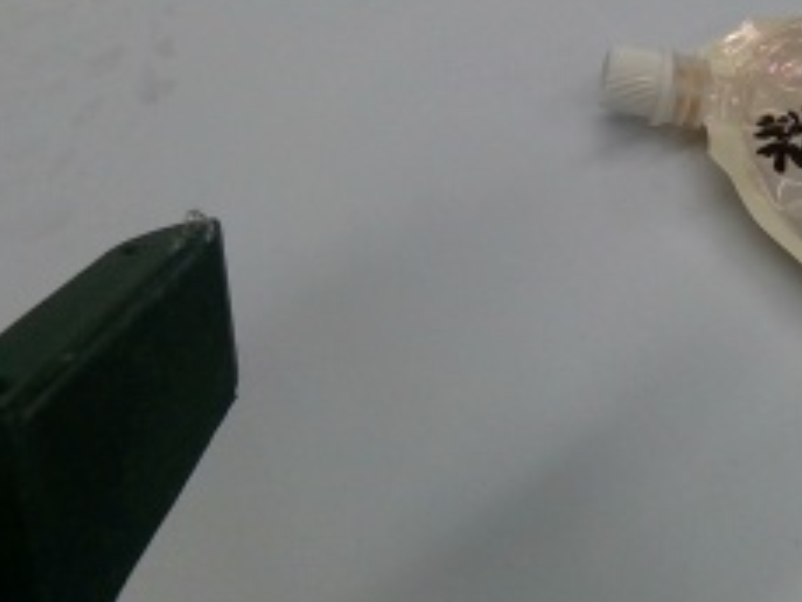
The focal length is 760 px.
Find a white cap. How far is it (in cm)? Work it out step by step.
Position in the image: (639, 85)
Edge pixels: (604, 85), (674, 85)
Apparent size = 674 − 604 = 70 px
Real size ≈ 1.8 cm
Distance = focal length × real size / apparent size = 760 × 1.8 / 70 = 19.5 cm
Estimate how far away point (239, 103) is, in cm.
23.8
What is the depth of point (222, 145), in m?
0.226
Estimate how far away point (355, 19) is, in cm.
26.0
